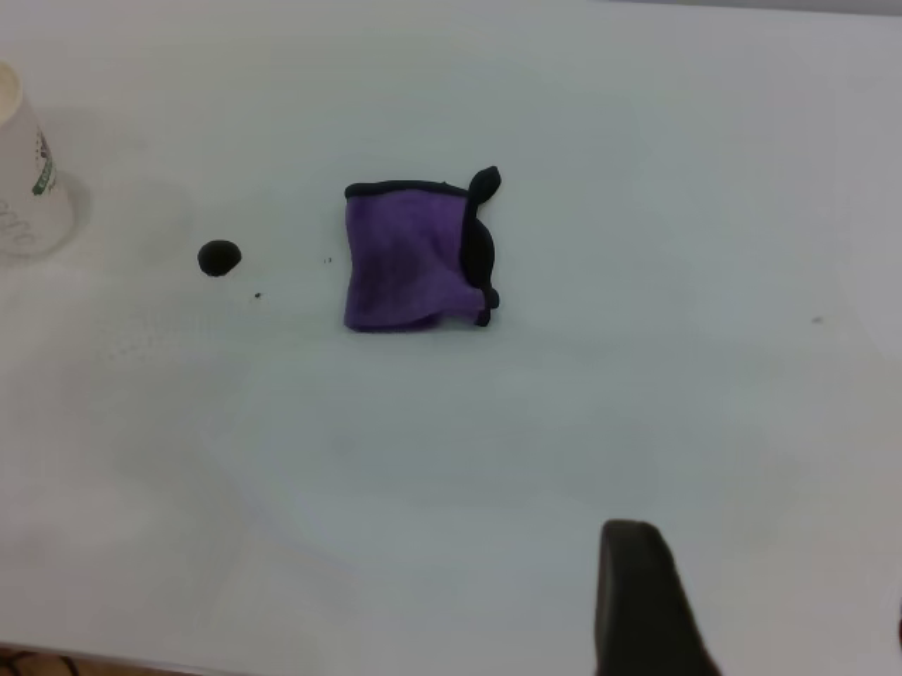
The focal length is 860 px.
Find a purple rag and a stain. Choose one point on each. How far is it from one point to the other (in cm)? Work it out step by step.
Purple rag: at (413, 258), depth ≈ 57.3 cm
Stain: at (219, 258), depth ≈ 60.2 cm
Difference across the image ≈ 13.7 cm
Depth difference = 60.2 - 57.3 = 2.9 cm
Straight-line distance = √(difference across the image² + depth difference²) = √(13.7² + 2.9²) = 14.0 cm
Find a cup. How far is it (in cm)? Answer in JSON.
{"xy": [28, 185], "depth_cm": 56.1}
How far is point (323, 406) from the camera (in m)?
0.54
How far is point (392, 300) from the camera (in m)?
0.56
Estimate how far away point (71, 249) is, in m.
0.61
